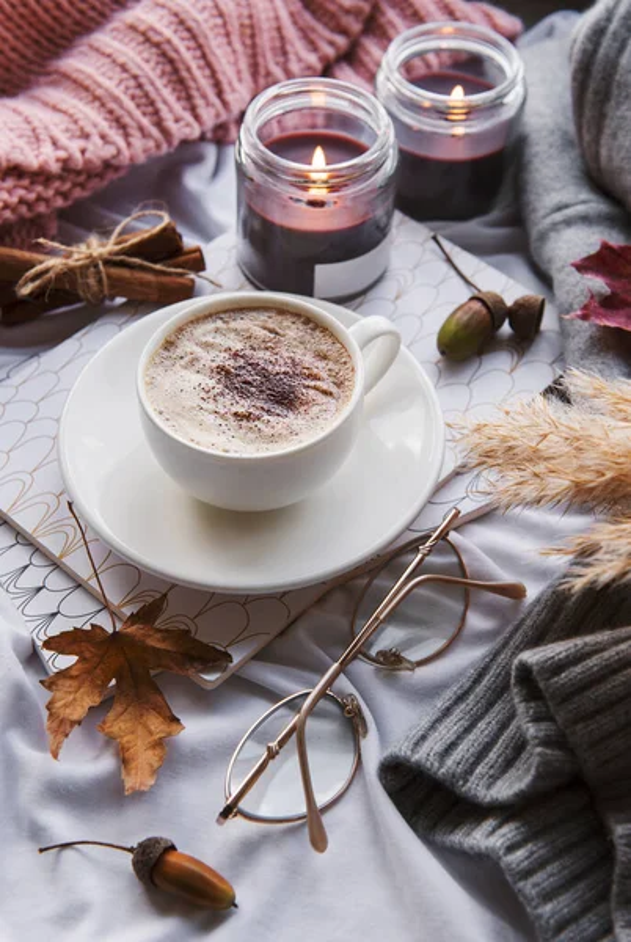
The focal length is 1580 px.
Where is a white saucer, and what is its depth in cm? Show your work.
Pixel: (245, 537)
Endpoints: (63, 474), (430, 490)
Size in the image = sqrt((430 - 63)^2 + (490 - 474)^2) = 367 px
Physical size: about 14.5 cm
Distance = focal length * physical size / size in the image = 1580 * 14.5 / 367 = 62.4 cm
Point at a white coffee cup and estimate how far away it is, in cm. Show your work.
Pixel: (275, 465)
Endpoints: (178, 481), (391, 324)
Size in the image = sqrt((391 - 178)^2 + (481 - 324)^2) = 265 px
Physical size: about 10.0 cm
Distance = focal length * physical size / size in the image = 1580 * 10.0 / 265 = 59.6 cm
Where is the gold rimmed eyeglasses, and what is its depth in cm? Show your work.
Pixel: (333, 722)
Endpoints: (220, 823), (459, 512)
Size in the image = sqrt((459 - 220)^2 + (823 - 512)^2) = 392 px
Physical size: about 14.7 cm
Distance = focal length * physical size / size in the image = 1580 * 14.7 / 392 = 59.2 cm
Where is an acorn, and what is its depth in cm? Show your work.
Pixel: (170, 872)
Endpoints: (40, 848), (234, 895)
Size in the image = sqrt((234 - 40)^2 + (895 - 848)^2) = 200 px
Physical size: about 6.9 cm
Distance = focal length * physical size / size in the image = 1580 * 6.9 / 200 = 54.5 cm
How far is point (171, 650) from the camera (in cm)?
59.3
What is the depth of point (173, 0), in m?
0.77
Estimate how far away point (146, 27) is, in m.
0.76
